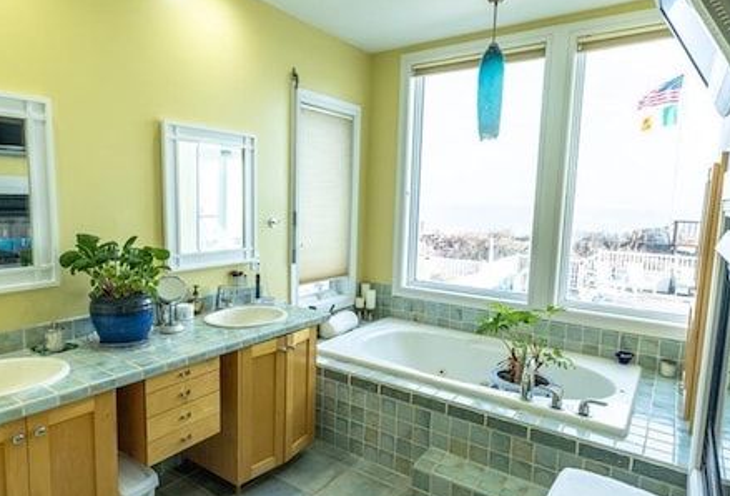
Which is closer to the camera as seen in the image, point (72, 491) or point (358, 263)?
point (72, 491)

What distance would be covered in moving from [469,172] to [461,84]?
0.65m

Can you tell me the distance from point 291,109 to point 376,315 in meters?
1.80

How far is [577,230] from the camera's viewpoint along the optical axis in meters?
3.15

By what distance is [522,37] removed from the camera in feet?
10.4

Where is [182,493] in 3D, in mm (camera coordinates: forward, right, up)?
(2278, -937, -1253)

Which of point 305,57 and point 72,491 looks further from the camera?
point 305,57

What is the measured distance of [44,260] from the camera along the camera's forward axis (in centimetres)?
188

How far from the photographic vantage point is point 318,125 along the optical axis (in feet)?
11.0

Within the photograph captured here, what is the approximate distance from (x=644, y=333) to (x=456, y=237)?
137 cm

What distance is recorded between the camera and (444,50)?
3463mm

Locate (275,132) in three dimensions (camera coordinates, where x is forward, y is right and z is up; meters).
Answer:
(2.97, -0.58, 0.73)

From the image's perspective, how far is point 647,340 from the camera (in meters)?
2.94

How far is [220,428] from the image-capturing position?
2.20 m

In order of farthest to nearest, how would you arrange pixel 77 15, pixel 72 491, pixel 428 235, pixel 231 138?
pixel 428 235
pixel 231 138
pixel 77 15
pixel 72 491

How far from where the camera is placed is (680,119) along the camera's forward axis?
281 centimetres

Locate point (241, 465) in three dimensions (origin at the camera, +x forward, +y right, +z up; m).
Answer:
(2.23, -0.61, -1.07)

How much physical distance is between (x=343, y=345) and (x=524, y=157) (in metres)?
1.79

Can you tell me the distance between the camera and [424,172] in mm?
3740

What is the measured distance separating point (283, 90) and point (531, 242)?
1944 millimetres

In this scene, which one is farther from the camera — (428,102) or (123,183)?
(428,102)

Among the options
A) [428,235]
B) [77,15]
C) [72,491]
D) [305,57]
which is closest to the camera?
[72,491]

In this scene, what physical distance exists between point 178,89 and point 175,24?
0.31 m
